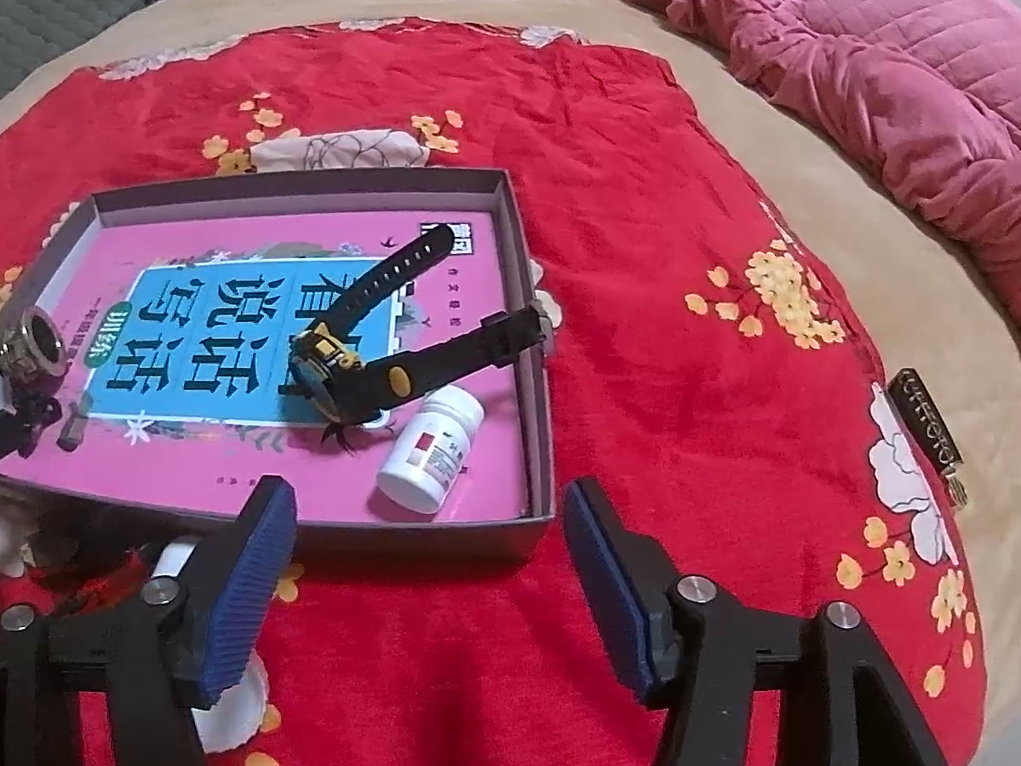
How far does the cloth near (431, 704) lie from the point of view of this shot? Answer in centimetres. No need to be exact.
Approx. 16 centimetres
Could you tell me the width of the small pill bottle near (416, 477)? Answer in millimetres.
Approx. 25 millimetres
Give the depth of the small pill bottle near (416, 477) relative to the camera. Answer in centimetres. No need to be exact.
Approx. 18 centimetres
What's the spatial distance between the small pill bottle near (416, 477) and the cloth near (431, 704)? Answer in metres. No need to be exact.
Approx. 0.09 metres
